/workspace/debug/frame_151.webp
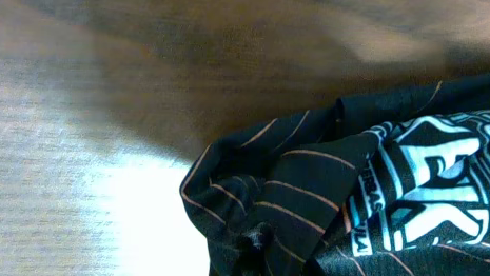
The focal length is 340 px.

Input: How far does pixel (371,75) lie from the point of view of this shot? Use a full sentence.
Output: Pixel (371,75) appears at a camera distance of 9 cm.
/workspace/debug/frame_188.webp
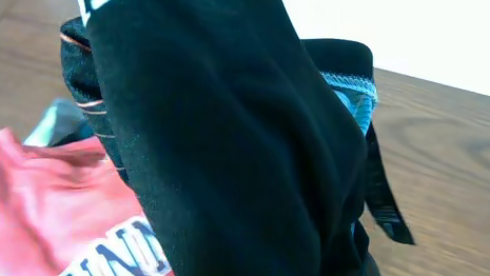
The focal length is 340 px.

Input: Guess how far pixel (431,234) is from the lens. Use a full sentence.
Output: Looking through the camera, pixel (431,234) is about 39 cm away.
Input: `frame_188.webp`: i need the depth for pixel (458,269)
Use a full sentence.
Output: The distance between the lens and pixel (458,269) is 37 cm.
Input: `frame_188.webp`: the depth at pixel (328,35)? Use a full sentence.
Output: From where the picture was taken, pixel (328,35) is about 48 cm away.
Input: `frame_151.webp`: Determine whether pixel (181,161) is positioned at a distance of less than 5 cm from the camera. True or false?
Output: False.
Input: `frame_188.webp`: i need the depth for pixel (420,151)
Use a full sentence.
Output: Along the camera's viewing axis, pixel (420,151) is 44 cm out.
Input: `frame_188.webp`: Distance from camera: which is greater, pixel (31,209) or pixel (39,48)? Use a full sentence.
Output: Looking at pixel (31,209) and pixel (39,48), the one further back is pixel (39,48).
